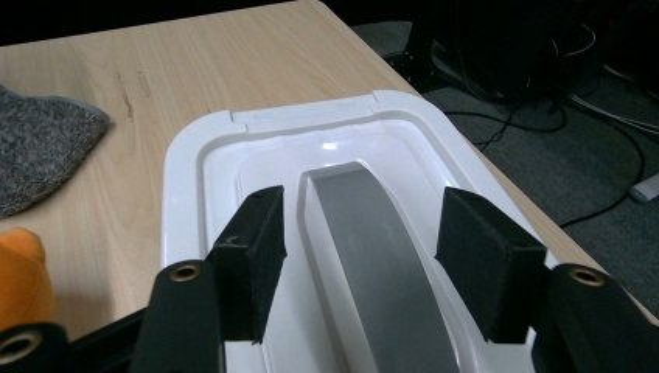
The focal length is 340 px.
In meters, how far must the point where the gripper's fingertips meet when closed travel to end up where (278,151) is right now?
0.093

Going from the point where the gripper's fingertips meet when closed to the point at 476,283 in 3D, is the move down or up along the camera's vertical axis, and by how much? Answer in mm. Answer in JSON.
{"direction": "down", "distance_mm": 17}

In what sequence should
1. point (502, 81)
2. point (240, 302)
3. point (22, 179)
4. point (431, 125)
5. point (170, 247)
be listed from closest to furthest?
point (240, 302) < point (170, 247) < point (431, 125) < point (22, 179) < point (502, 81)

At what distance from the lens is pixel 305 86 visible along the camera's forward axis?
43.7 centimetres

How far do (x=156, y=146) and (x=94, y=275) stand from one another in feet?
0.470

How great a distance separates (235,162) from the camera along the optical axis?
18.4cm

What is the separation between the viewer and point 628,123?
5.092ft

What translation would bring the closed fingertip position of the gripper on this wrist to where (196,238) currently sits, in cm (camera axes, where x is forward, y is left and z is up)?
(3.4, 6.7, -1.6)

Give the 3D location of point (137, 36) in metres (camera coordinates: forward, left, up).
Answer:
(0.477, 0.273, 0.214)

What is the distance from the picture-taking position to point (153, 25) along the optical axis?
0.499 metres

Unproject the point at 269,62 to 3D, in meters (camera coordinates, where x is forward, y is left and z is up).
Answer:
(0.463, 0.082, 0.170)

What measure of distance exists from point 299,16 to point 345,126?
16.63 inches

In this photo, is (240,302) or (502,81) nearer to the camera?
(240,302)

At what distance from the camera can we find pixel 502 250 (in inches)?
2.81

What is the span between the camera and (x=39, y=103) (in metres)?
0.344

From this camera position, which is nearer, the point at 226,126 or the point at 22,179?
the point at 226,126

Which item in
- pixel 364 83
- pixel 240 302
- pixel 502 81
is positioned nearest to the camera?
pixel 240 302

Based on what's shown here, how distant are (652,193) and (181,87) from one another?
1.632m

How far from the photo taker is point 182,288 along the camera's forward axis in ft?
0.197

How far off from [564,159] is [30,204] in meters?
1.656

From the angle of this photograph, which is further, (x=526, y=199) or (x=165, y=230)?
(x=526, y=199)

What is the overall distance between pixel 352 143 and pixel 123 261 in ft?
0.703

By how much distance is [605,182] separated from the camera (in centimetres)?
132.3

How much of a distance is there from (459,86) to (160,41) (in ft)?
4.692

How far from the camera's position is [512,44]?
1.375m

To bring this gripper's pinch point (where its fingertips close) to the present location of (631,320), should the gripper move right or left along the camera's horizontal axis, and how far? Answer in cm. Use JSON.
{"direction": "right", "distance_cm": 4.0}

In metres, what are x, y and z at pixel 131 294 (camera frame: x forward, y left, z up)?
(0.260, 0.153, -0.084)
